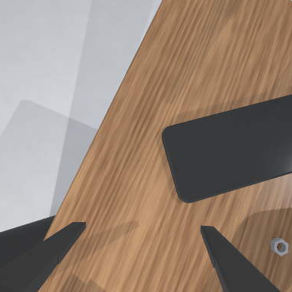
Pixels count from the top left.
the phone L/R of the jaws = Right
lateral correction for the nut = Right
